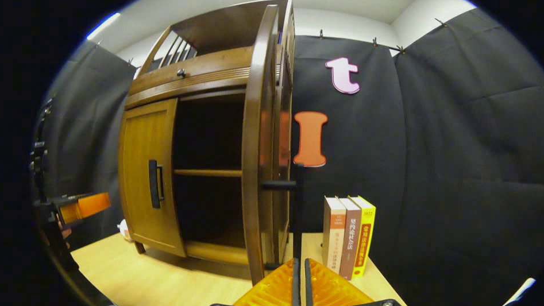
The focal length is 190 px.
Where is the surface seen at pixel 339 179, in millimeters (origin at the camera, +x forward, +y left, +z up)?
(889, -344, -154)

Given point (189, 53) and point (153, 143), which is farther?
point (189, 53)

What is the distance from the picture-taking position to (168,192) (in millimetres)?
464

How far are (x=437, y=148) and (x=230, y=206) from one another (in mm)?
1023

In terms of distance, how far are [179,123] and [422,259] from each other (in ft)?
3.993

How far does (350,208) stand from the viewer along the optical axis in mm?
436

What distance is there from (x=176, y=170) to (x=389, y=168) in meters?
0.956

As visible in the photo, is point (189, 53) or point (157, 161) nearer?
point (157, 161)

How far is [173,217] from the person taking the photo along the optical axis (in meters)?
0.462

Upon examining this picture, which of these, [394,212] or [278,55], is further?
[394,212]

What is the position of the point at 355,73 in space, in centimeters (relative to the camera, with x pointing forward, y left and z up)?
(91.6, -46.8, 55.1)

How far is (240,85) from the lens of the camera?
0.437 meters

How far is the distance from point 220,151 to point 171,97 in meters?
0.359

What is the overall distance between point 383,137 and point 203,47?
118.5cm

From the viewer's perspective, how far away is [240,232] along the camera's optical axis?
0.634 metres

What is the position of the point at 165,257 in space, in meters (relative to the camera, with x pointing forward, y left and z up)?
(0.560, 0.475, -0.467)

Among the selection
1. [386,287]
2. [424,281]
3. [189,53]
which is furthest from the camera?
[189,53]

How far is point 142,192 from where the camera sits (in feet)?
1.588

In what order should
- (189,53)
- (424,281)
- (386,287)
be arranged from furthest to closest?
(189,53) → (424,281) → (386,287)

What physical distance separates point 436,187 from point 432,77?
657mm

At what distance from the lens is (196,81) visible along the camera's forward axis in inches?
18.10

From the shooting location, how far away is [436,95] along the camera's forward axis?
0.595 m

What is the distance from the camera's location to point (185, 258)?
1.901ft
